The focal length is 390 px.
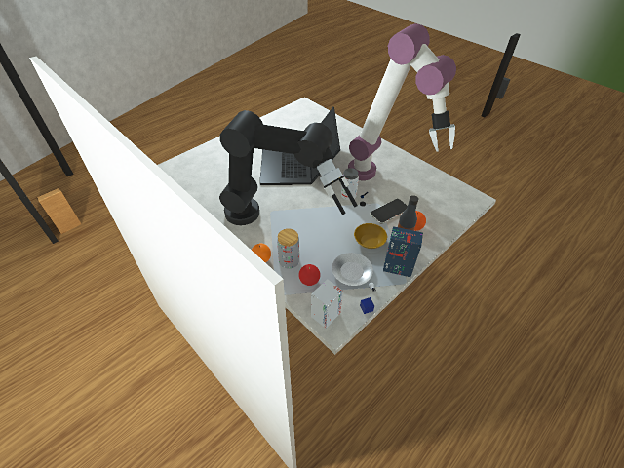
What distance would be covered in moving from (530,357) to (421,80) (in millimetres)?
1691

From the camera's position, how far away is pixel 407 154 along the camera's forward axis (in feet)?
6.06

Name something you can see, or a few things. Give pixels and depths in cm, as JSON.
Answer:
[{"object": "bowl", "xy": [370, 235], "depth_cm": 148.3}, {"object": "phone", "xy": [388, 211], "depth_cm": 157.0}, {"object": "box", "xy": [326, 303], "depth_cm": 112.5}]

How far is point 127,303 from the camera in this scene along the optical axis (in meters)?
2.34

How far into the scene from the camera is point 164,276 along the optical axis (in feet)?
5.03

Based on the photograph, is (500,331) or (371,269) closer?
(371,269)

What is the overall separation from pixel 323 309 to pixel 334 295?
0.06 m

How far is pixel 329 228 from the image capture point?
1.51 m

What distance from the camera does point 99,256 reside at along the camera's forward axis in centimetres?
257.8

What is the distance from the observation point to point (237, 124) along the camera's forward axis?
3.971 feet

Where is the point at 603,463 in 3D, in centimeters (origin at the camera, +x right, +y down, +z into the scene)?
(135.1, 106.6, 178.9)

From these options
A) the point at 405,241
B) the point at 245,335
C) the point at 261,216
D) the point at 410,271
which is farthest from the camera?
the point at 261,216

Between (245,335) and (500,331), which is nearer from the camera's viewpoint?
(245,335)

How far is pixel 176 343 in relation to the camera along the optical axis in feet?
7.10

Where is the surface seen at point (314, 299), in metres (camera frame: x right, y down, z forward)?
(0.007, 0.197, 1.157)

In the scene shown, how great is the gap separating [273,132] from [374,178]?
2.045 ft

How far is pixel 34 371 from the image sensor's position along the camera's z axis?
6.713 feet

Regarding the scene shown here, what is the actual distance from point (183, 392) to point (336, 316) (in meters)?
1.19
